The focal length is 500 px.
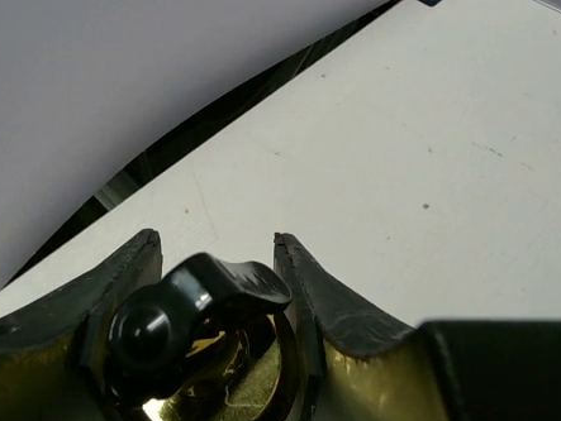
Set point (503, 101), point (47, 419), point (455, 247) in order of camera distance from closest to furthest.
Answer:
1. point (47, 419)
2. point (455, 247)
3. point (503, 101)

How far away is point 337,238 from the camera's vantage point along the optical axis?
1.602ft

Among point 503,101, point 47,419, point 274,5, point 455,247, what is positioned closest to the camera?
point 47,419

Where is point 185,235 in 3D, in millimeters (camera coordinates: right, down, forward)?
(-93, 25, 480)

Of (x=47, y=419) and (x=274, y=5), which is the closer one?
(x=47, y=419)

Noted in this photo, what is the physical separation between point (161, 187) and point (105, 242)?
8.0 centimetres

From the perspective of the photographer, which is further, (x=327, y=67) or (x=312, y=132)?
(x=327, y=67)

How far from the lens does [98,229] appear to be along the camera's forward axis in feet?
1.570

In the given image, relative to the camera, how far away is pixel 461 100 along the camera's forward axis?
0.592 meters

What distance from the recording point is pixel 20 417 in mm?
55

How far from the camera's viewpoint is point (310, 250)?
48.0 centimetres

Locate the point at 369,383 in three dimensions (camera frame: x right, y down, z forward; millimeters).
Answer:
(9, 17, 50)

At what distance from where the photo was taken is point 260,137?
0.549 meters

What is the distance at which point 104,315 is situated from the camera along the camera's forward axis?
0.085 metres

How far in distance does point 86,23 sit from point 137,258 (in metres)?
0.326

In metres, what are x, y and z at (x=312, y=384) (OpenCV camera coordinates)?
(0.005, 0.028, 0.081)

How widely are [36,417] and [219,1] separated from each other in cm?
47.0

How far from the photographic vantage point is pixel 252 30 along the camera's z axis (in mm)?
537

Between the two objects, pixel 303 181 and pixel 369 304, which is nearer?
pixel 369 304

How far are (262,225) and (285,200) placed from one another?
0.124 feet

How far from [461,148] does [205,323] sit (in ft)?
1.680

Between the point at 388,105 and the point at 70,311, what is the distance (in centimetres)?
54.3

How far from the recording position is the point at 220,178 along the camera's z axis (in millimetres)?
517
